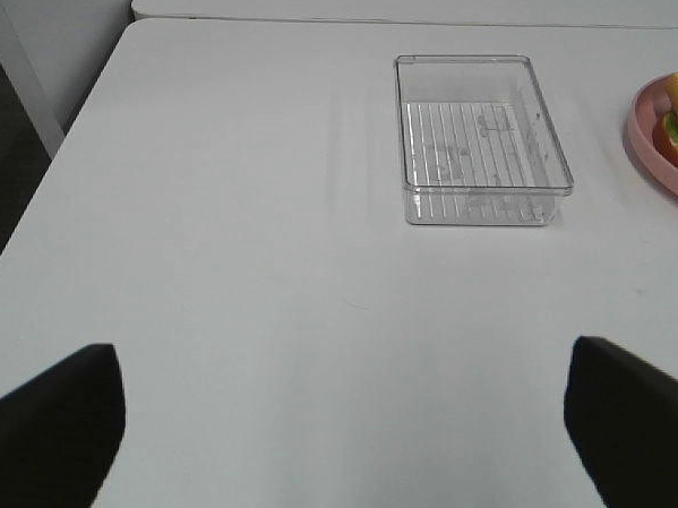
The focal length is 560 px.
(1) How much extra distance from the camera does point [499, 161] have compared with point [48, 397]? Roughly is fine.
Solution: about 43 centimetres
(2) How much extra distance from the camera does point [506, 71] have compared with point [674, 355]? Roughly is fine.
Solution: about 16 centimetres
(3) How much extra distance from the camera does point [51, 123] have compared with point [537, 483]? Roughly is fine.
Solution: about 23 centimetres
(4) Give me the range from the camera to point [20, 277]. Roughly is fine.
Solution: about 44 centimetres
